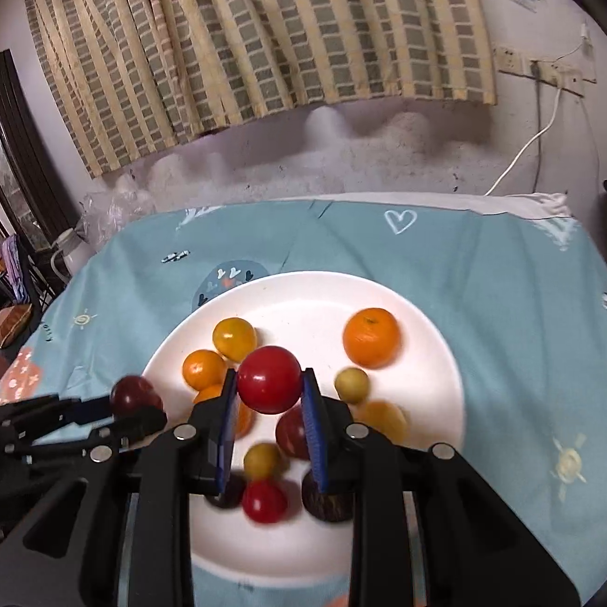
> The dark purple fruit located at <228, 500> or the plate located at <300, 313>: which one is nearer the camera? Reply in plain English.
The dark purple fruit, it seems.
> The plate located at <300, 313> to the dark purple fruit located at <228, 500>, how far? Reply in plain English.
~17.4 cm
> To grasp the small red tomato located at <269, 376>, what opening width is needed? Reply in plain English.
Approximately 2.6 cm.
